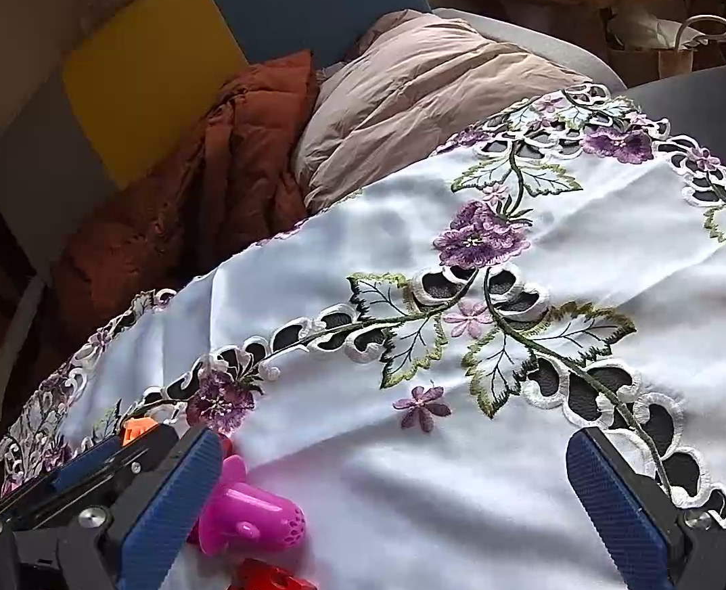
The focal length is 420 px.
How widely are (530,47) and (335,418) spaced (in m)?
0.540

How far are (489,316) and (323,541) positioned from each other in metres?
0.155

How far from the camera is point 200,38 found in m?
0.663

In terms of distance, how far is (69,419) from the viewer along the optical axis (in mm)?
342

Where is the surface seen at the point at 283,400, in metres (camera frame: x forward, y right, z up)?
(0.251, -0.050, -0.066)

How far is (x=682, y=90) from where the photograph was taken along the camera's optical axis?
11.38 inches

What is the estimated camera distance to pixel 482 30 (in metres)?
0.572

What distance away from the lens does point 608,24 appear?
2.118 feet

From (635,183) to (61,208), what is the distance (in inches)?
42.19

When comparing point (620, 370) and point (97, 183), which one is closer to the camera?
point (620, 370)

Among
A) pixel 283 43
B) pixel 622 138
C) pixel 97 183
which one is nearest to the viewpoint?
pixel 622 138

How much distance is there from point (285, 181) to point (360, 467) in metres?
0.429

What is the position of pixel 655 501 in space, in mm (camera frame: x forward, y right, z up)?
(64, 61, -43)

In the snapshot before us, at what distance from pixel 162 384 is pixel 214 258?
0.970 ft

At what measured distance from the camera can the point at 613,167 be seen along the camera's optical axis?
26.0cm

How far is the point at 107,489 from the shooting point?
128 millimetres

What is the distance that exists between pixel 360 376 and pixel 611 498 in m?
0.176

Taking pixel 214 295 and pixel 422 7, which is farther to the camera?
pixel 422 7

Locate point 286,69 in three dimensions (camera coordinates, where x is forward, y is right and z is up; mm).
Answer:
(591, -128, 361)

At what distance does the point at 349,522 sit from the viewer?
0.614 feet

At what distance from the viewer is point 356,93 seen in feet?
1.646

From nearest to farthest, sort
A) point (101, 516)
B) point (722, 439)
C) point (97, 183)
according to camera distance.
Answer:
point (101, 516)
point (722, 439)
point (97, 183)

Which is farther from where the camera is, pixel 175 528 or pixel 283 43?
pixel 283 43
